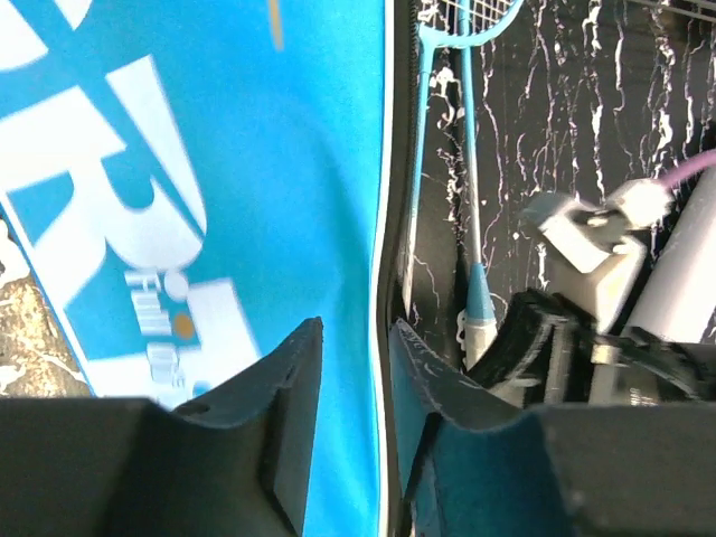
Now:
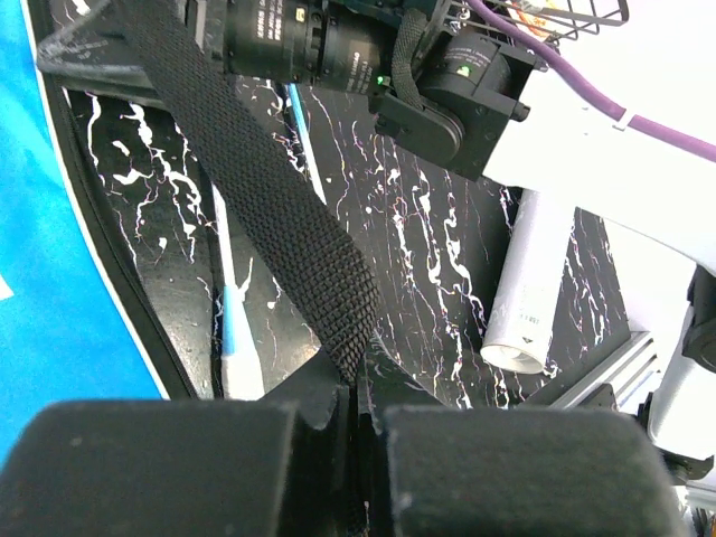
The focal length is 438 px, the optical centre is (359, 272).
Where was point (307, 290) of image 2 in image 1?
moved
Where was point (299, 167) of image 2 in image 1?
[457, 187]
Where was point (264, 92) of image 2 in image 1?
[437, 101]
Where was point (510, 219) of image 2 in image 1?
[656, 248]
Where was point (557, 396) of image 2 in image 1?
hidden
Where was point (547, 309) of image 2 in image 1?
hidden
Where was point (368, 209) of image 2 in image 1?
[516, 235]
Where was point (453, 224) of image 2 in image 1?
hidden
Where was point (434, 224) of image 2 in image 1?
hidden
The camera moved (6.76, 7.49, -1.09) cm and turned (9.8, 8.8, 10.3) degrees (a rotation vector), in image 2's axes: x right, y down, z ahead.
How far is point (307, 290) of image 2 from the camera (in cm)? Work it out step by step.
Match in image 1: it moved, so can't triangulate
Depth ≈ 10.6 cm
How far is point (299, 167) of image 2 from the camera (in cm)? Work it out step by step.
Match in image 1: (457, 187)
Lens distortion: small
Without the rotation = (457, 187) rotated by (-9.8, -8.8, -10.3) degrees = (378, 254)
Parallax in y = 254 − 167 = 87 px
Pixels from centre = 254 − 272 = -18 px
Depth = (focal length × move down − pixels from centre × move ahead) ÷ parallax = (438 × 7.49 − (-18) × (-1.09)) ÷ 87 = (3280.62 − 19.62) ÷ 87 = 3261 ÷ 87 = 37.5 cm
